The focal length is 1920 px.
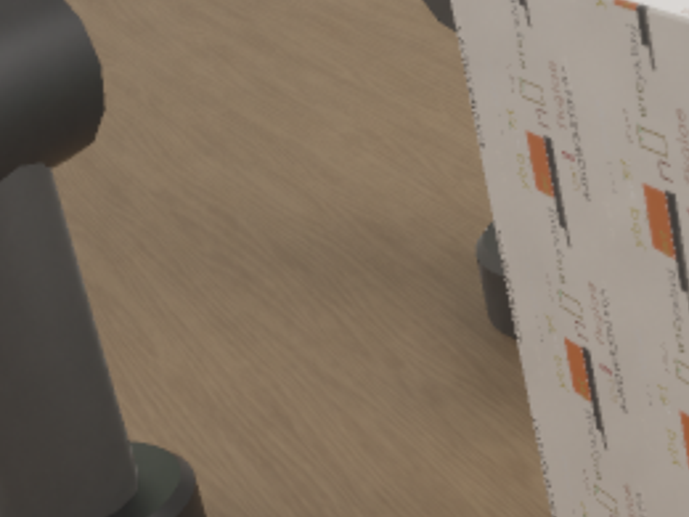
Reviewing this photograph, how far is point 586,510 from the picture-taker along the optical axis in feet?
1.642

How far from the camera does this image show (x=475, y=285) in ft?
2.665

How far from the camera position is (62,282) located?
58.9 cm

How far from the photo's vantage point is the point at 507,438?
677mm
